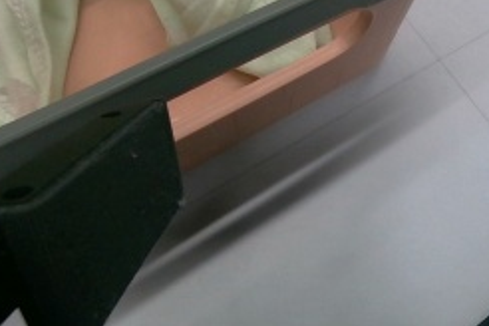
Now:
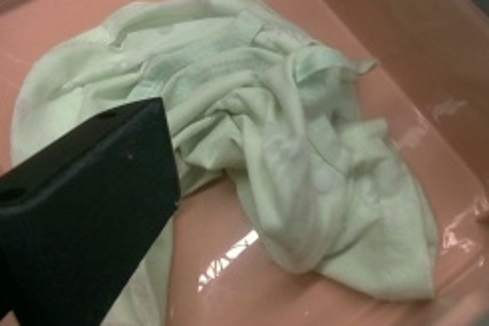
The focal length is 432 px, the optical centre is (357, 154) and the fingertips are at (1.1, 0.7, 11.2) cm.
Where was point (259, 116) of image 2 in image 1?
out of view
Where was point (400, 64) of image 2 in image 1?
out of view
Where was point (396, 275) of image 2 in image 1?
[284, 58]
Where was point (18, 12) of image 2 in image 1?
out of view
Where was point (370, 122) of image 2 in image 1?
out of view
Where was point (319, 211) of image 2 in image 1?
out of view
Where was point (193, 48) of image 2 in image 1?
out of view
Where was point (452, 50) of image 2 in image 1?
out of view
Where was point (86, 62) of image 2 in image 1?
out of view
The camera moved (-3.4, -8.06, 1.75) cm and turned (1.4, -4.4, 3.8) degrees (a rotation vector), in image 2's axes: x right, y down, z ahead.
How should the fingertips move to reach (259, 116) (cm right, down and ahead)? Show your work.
Same point in image 1: out of view, so can't triangulate
Estimated depth ≈ 16.4 cm
Right of the camera = (x - centre x) * depth / focal length = (259 - 357) * 16.4 / 432 = -3.7 cm
Down from the camera = (y - centre y) * depth / focal length = (116 - 154) * 16.4 / 432 = -1.4 cm
From the fingertips = (right, down, depth) - fingertips = (-3.7, -1.4, 16.4) - (1.1, 0.7, 11.2) = (-4.8, -2.1, 5.2) cm
Is that point where the fingertips would close? no
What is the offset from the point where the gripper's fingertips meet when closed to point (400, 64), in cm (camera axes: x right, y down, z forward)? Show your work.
Same point in image 1: out of view, so can't triangulate
Estimated depth ≈ 20.6 cm
Right of the camera = (x - centre x) * depth / focal length = (400 - 357) * 20.6 / 432 = 2.1 cm
Down from the camera = (y - centre y) * depth / focal length = (64 - 154) * 20.6 / 432 = -4.3 cm
From the fingertips = (right, down, depth) - fingertips = (2.1, -4.3, 20.6) - (1.1, 0.7, 11.2) = (1.0, -5.0, 9.4) cm
Is that point where the fingertips would close? no
